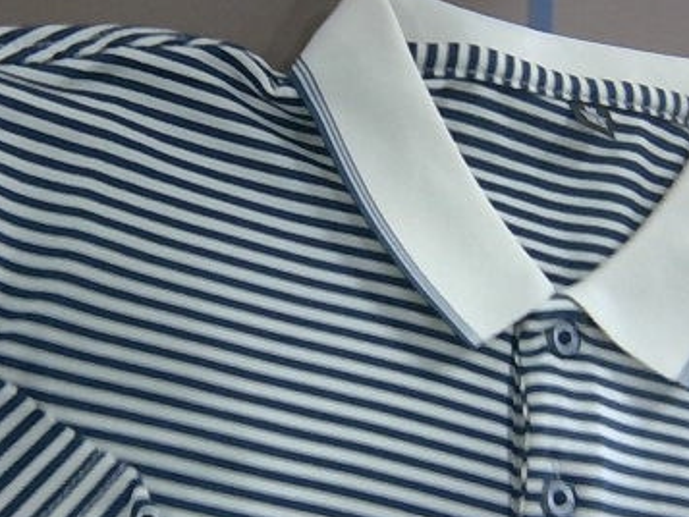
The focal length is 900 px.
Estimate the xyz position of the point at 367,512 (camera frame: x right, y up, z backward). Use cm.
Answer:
(0.6, -6.7, -23.7)

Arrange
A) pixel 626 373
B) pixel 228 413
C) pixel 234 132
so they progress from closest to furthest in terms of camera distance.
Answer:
pixel 228 413 < pixel 234 132 < pixel 626 373

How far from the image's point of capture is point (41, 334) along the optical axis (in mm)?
219

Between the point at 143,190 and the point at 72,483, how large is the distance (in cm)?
8.1

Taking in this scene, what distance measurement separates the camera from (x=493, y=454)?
254 mm

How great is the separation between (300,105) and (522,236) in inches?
3.25

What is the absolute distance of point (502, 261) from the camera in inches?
10.64

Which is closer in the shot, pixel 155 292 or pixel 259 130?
pixel 155 292

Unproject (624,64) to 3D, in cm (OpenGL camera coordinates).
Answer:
(9.6, 6.7, -31.6)

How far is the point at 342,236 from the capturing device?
261mm

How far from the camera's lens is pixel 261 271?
24.9cm

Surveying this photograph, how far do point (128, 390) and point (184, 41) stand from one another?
10.0cm

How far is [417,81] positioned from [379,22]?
0.021 meters

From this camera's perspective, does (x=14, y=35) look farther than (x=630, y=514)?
No

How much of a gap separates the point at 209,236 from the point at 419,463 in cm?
8.5

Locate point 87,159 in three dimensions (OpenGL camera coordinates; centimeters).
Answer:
(-6.9, 2.7, -23.9)

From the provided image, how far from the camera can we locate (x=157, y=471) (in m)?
0.219

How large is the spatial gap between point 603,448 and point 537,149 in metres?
0.097

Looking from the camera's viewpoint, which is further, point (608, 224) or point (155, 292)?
point (608, 224)

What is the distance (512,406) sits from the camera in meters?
0.262

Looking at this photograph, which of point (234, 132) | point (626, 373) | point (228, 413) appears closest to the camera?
point (228, 413)

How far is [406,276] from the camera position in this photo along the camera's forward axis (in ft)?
0.867

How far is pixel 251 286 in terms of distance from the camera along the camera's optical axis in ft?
0.807
